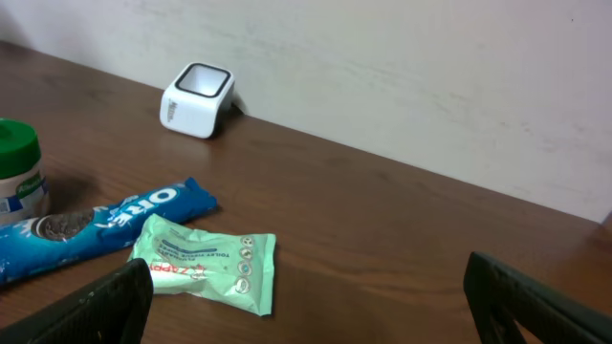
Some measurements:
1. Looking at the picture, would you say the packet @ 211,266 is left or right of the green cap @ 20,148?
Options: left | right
right
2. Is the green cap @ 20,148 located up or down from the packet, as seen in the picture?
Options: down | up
up
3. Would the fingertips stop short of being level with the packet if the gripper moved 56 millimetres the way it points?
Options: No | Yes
Yes
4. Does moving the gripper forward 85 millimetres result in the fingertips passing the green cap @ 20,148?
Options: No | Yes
No
